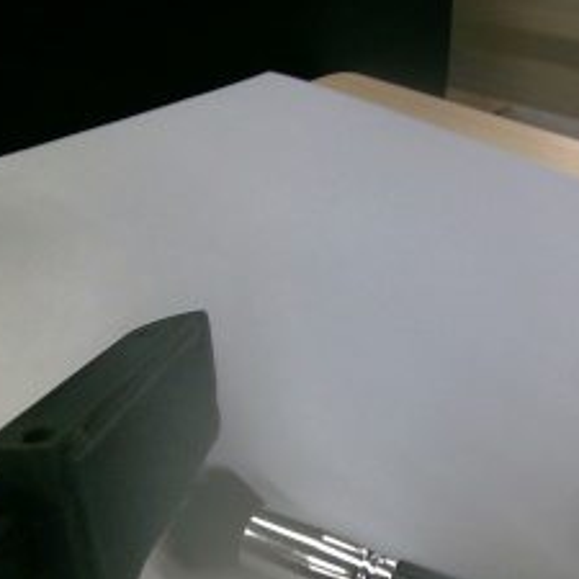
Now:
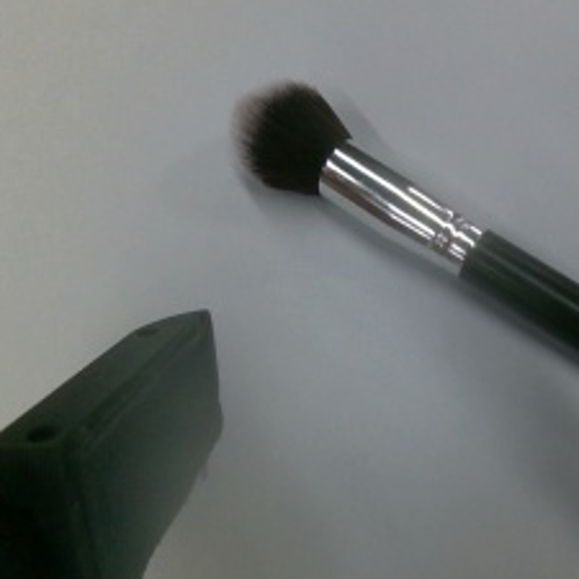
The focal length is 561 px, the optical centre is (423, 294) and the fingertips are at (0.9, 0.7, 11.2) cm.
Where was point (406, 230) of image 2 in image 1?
[326, 578]
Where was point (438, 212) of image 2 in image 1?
[353, 553]
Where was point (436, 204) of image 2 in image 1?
[350, 546]
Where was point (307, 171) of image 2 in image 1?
[227, 544]
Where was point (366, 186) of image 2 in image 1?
[284, 544]
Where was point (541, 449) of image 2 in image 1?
out of view
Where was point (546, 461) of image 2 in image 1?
out of view
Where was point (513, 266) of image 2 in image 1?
out of view
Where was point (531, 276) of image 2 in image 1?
out of view
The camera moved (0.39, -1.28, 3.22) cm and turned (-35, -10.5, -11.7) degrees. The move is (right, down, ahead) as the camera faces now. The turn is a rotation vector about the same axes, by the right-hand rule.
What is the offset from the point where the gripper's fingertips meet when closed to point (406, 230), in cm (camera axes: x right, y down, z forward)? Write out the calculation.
In image 1: (326, 578)
Lens distortion: small, but the parallax is too slight for a reliable depth
Estimated depth: about 16.3 cm
Right of the camera = (x - centre x) * depth / focal length = (406 - 423) * 16.3 / 561 = -0.5 cm
Down from the camera = (y - centre y) * depth / focal length = (230 - 294) * 16.3 / 561 = -1.9 cm
Offset = (right, down, depth) - fingertips = (-0.5, -1.9, 16.3) - (0.9, 0.7, 11.2) = (-1.4, -2.6, 5.1) cm
Between the fingers? no
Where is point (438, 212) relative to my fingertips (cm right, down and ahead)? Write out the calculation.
In image 1: (353, 553)
Lens distortion: small, but the parallax is too slight for a reliable depth
Estimated depth: about 16.0 cm
Right of the camera = (x - centre x) * depth / focal length = (438 - 423) * 16.0 / 561 = 0.4 cm
Down from the camera = (y - centre y) * depth / focal length = (212 - 294) * 16.0 / 561 = -2.3 cm
Offset = (right, down, depth) - fingertips = (0.4, -2.3, 16.0) - (0.9, 0.7, 11.2) = (-0.5, -3.0, 4.8) cm
Between the fingers? no
